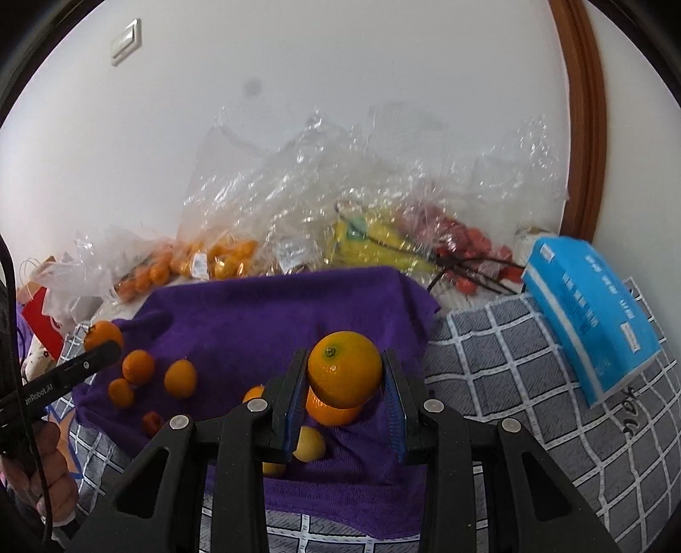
Between the smoother orange at pixel (344, 365) and the blue box at pixel (566, 292), the distance is 19.9 cm.
The smoother orange at pixel (344, 365) measures 3.0 cm across.
The blue box at pixel (566, 292) lies at roughly 16.3 cm from the camera.
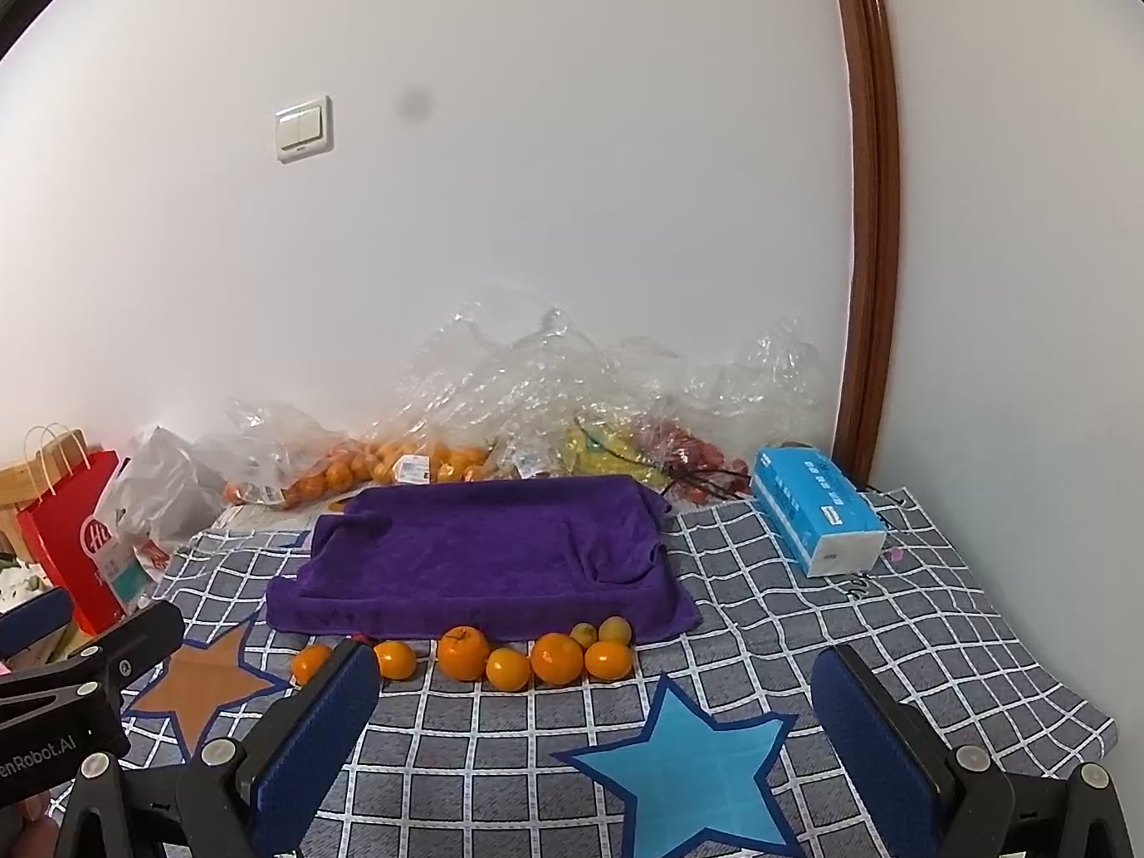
Between the big orange at pixel (555, 659) and the blue tissue pack at pixel (809, 501), the distance is 28.6 cm.
The big orange at pixel (555, 659) measures 4.0 cm across.
The big orange at pixel (555, 659) lies at roughly 37.0 cm from the camera.
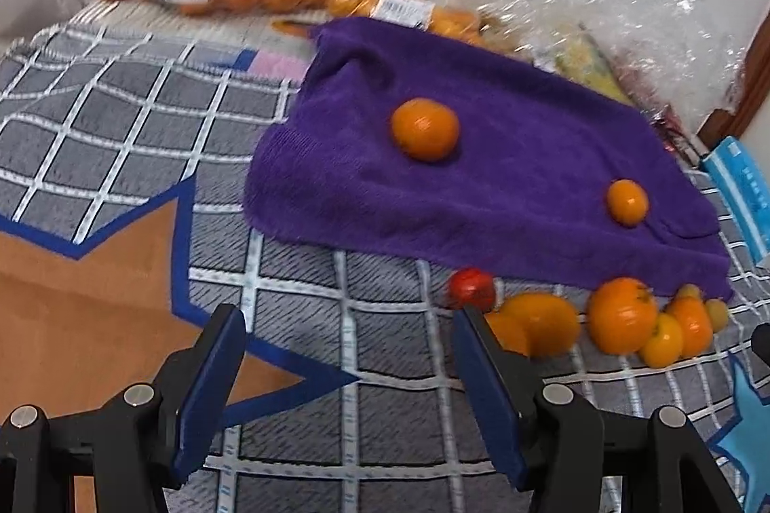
Between the small orange at pixel (424, 125) and the purple towel at pixel (515, 229), the distance is 8.3 cm.
The small orange at pixel (424, 125) measures 4.2 cm across.
The larger orange at pixel (624, 309) lies at roughly 17.8 cm from the camera.
